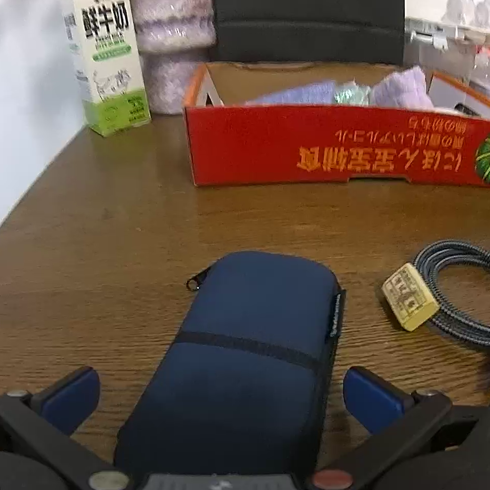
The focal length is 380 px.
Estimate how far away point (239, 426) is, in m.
0.124
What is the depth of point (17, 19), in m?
0.478
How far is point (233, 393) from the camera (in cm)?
13.2
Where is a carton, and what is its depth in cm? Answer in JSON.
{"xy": [100, 32], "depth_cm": 38.0}
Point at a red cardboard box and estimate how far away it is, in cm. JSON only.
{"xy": [240, 143], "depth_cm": 29.0}
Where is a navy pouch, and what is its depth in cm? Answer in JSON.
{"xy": [234, 398], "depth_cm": 13.1}
